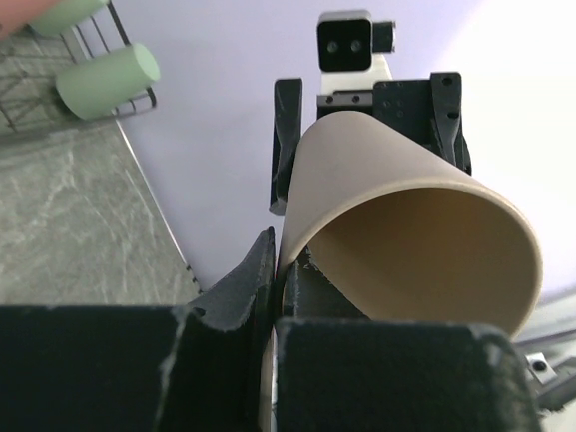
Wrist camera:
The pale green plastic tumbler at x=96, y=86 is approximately 7.4 cm in width.
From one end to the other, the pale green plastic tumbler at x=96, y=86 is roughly 14.4 cm.
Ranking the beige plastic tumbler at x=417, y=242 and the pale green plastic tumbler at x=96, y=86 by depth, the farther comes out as the pale green plastic tumbler.
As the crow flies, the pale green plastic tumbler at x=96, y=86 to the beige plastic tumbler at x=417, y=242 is 55.0 cm.
